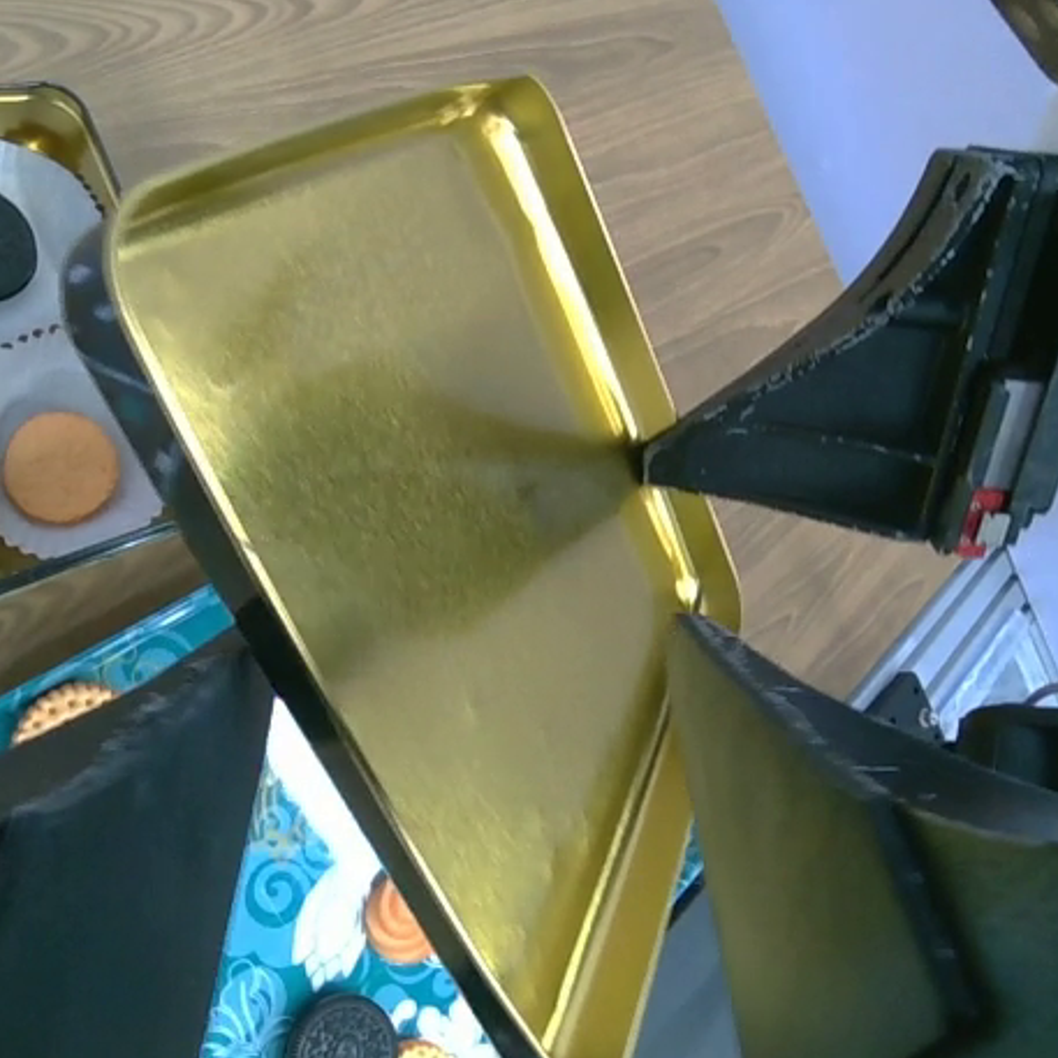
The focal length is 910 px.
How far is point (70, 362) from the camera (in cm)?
35.4
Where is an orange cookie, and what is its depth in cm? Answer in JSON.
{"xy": [63, 466], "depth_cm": 34.7}
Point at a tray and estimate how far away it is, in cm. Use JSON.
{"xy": [403, 290], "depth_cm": 19.6}
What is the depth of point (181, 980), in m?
0.103
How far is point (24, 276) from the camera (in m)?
0.347
